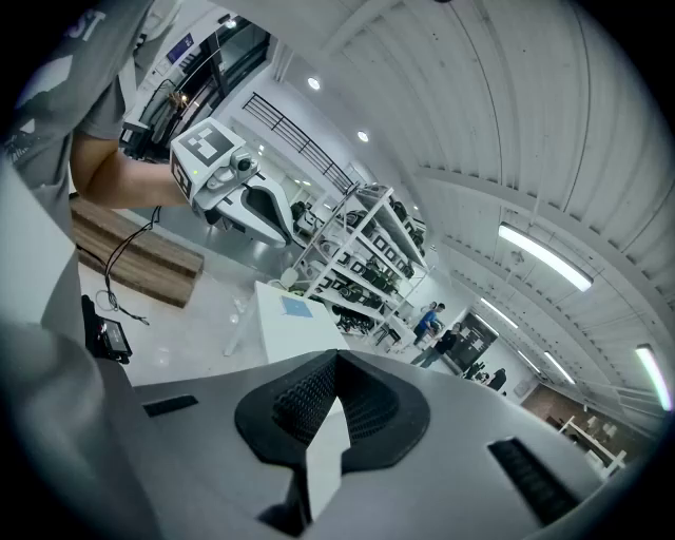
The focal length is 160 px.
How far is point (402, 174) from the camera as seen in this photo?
6.870ft

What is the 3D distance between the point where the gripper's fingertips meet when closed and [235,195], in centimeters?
19.8

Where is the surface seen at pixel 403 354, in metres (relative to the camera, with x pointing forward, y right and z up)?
(3.714, 1.760, -2.225)

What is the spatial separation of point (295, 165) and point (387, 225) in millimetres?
6067

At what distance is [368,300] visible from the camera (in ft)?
8.87

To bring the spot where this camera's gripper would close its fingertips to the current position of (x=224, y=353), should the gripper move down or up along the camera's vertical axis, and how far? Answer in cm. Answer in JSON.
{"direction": "down", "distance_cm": 65.1}

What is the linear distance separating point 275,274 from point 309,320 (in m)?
1.47

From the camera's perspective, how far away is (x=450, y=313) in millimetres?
5038

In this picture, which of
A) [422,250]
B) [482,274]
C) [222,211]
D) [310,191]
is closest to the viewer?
[222,211]

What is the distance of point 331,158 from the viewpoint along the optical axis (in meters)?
6.36

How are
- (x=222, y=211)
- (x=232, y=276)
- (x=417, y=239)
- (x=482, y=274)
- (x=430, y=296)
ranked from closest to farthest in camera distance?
(x=222, y=211) < (x=232, y=276) < (x=417, y=239) < (x=482, y=274) < (x=430, y=296)

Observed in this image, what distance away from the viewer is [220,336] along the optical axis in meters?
1.21

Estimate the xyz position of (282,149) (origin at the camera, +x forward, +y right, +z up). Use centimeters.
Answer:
(538.3, -222.3, 496.6)

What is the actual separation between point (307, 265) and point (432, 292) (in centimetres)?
554.2

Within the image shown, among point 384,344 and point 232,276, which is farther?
point 384,344

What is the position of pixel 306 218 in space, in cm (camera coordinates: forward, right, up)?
(631.9, -124.4, 213.5)

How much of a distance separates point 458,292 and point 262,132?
382.80 inches

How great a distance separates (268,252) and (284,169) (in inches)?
218.10

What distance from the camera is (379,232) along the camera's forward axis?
1843 mm

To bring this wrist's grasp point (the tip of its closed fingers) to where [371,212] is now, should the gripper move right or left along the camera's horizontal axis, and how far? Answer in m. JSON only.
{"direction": "right", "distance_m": 0.362}

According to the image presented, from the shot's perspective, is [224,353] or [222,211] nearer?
[222,211]

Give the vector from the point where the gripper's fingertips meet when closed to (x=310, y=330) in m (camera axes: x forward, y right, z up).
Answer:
(0.807, -0.149, -0.309)

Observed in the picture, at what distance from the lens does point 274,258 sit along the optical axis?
268.8 centimetres

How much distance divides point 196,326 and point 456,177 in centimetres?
324.4

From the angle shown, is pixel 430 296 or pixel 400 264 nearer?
pixel 400 264

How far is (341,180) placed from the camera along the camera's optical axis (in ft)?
23.18

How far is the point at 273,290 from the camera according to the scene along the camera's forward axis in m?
1.00
